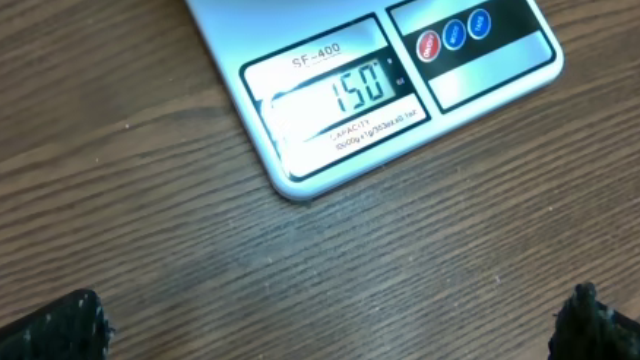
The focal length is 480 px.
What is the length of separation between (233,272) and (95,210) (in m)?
0.064

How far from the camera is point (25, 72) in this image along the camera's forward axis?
8.60 inches

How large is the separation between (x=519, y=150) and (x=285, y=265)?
12.2 centimetres

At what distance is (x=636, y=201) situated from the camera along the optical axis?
21.8 centimetres

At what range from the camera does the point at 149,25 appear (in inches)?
8.98

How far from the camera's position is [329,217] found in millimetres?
208

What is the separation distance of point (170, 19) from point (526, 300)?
20.9 cm

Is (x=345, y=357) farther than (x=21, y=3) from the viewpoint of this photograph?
No

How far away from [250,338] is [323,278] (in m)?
0.037

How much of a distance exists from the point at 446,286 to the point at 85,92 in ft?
0.598

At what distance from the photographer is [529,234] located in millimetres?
211

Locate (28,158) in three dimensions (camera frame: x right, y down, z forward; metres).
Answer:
(-0.126, -0.009, 0.208)

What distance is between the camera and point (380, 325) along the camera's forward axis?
0.650ft

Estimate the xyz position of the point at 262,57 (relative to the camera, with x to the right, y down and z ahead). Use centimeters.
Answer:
(-2.5, -5.3, 20.4)

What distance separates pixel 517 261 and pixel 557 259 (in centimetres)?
1.9

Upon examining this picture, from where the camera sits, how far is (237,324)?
19.5 cm

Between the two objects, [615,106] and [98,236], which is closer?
[98,236]

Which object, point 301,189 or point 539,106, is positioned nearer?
point 301,189

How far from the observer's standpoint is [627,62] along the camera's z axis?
0.238m

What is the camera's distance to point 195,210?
0.677ft

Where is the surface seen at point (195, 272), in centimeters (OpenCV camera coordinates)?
(-5.1, 3.8, 20.0)
